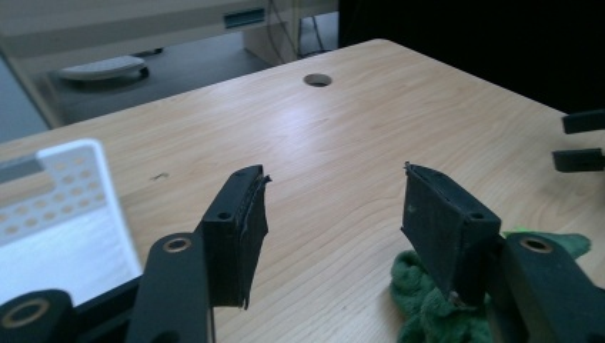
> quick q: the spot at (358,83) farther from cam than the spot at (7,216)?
Yes
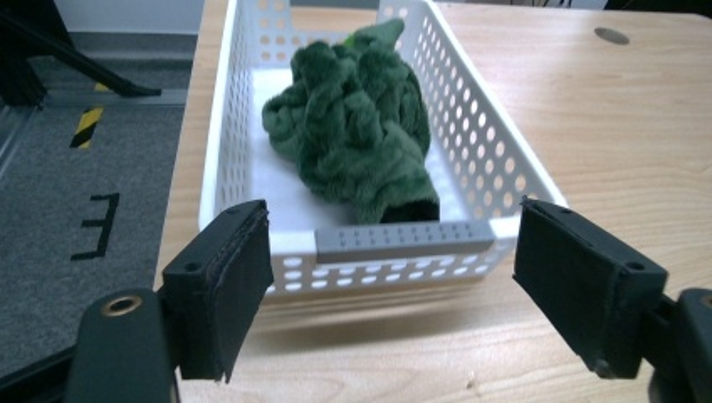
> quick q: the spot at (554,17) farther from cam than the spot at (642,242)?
Yes
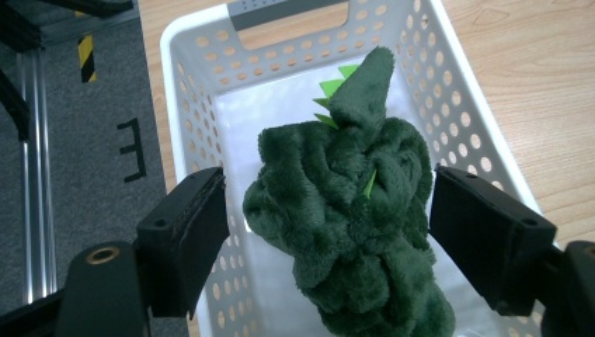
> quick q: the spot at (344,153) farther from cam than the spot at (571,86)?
No
